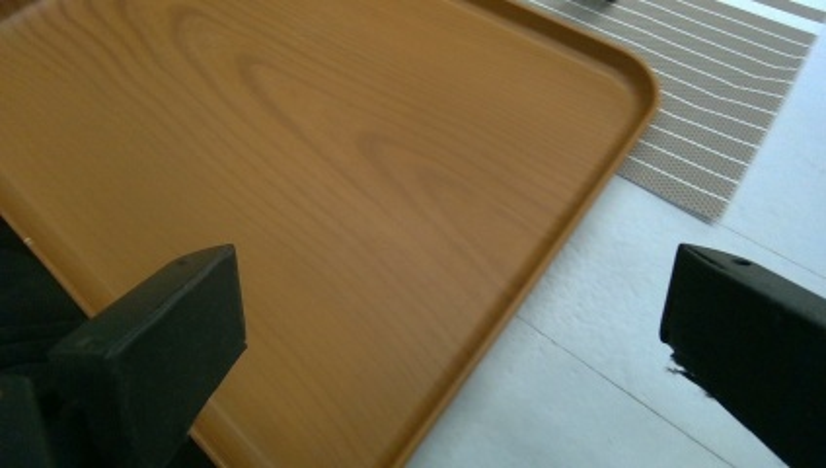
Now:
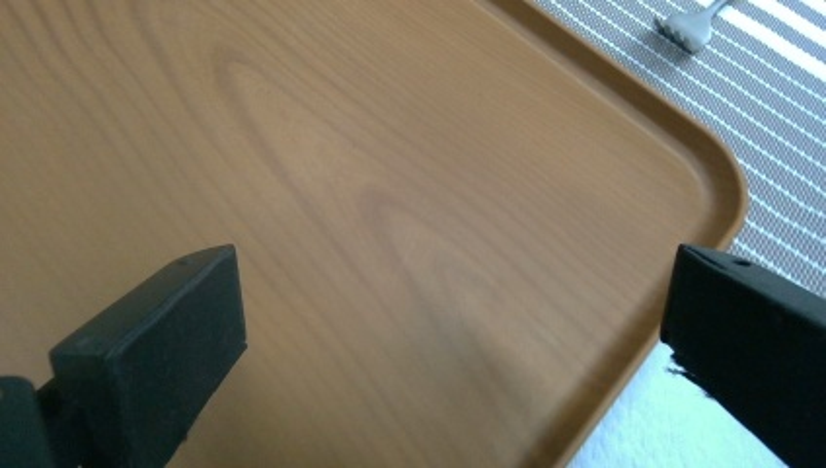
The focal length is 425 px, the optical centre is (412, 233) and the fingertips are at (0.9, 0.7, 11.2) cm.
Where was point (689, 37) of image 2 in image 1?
out of view
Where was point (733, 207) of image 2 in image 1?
[648, 103]
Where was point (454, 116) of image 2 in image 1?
[425, 74]
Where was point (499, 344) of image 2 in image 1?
[476, 224]
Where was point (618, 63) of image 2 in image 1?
[548, 15]
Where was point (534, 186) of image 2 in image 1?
[493, 113]
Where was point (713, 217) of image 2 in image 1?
[638, 113]
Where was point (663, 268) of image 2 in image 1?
[601, 155]
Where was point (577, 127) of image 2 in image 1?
[523, 68]
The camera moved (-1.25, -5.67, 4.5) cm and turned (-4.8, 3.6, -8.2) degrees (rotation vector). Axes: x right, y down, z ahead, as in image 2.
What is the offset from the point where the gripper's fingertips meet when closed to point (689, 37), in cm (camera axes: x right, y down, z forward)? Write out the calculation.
In image 1: out of view, so can't triangulate
Depth by eye ≈ 21.2 cm
Right of the camera ≈ 14.0 cm
Down from the camera ≈ -9.9 cm
From the fingertips = (right, down, depth) − fingertips = (14.0, -9.9, 21.2) − (0.9, 0.7, 11.2) = (13.1, -10.6, 10.0) cm
Would closing now pinch that exact spot? no
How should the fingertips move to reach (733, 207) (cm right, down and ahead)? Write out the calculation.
In image 1: (648, 103)
Lens distortion: small
With the camera's turn undone = (648, 103) rotated by (4.8, -3.6, 8.2) degrees = (638, 102)
Disparity in y = 102 − 207 = -105 px
Pixels from centre = 102 − 233 = -131 px
Depth = (focal length × move down − pixels from centre × move ahead) ÷ disparity = (425 × (-5.67) − (-131) × 4.5) ÷ (-105) = (-2409.75 − (-589.5)) ÷ (-105) = -1820.25 ÷ (-105) = 17.3 cm
Right of the camera = (x − centre x) × depth ÷ focal length = (733 − 412) × 17.3 ÷ 425 = 13.1 cm
Down from the camera = (y − centre y) × depth ÷ focal length = (207 − 233) × 17.3 ÷ 425 = -1.1 cm
From the fingertips = (right, down, depth) − fingertips = (13.1, -1.1, 17.3) − (0.9, 0.7, 11.2) = (12.2, -1.8, 6.1) cm
Would closing now pinch that exact spot? no
